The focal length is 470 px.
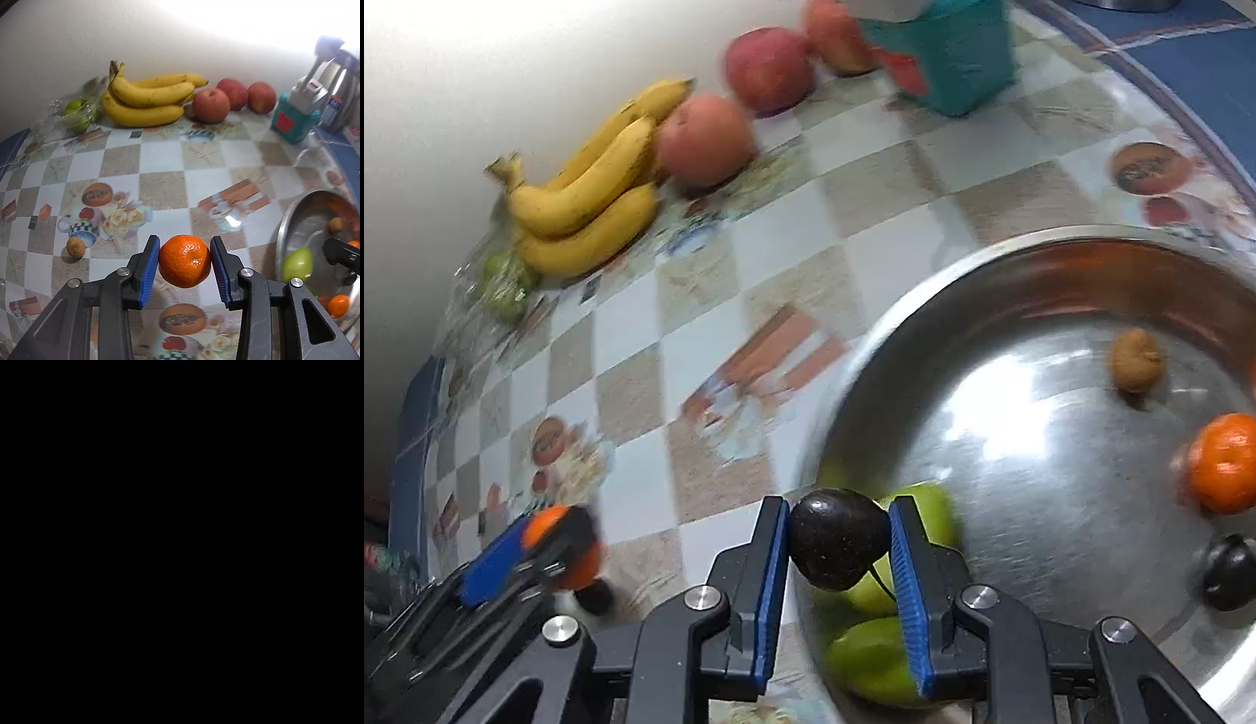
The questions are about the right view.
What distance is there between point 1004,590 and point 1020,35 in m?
0.368

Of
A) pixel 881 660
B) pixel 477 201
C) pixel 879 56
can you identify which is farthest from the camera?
pixel 477 201

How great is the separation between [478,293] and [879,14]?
545mm

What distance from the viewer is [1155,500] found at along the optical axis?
0.138m

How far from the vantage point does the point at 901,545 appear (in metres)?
0.094

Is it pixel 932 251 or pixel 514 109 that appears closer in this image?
pixel 932 251

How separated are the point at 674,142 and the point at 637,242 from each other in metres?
0.095

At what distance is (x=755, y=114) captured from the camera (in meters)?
0.356

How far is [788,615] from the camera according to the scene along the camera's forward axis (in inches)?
7.46

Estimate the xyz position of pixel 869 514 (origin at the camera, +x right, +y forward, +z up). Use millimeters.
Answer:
(15, 110, -38)

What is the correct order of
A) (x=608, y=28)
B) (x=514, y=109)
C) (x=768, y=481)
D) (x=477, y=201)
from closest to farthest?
(x=768, y=481), (x=608, y=28), (x=514, y=109), (x=477, y=201)

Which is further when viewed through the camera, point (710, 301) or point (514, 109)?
point (514, 109)

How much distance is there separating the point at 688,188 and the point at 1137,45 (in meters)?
0.369

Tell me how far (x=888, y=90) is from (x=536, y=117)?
34.0cm

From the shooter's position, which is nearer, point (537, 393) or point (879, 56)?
point (879, 56)

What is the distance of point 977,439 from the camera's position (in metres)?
0.182

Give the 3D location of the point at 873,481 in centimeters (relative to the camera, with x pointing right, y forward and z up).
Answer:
(2.6, 18.6, -4.9)

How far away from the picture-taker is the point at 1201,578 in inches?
4.59

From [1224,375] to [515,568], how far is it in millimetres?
287

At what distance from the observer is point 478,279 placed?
1.557 ft

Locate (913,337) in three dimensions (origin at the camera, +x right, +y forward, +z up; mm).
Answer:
(42, 186, 10)

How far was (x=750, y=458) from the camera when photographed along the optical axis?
23.0cm

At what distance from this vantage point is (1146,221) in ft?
0.580
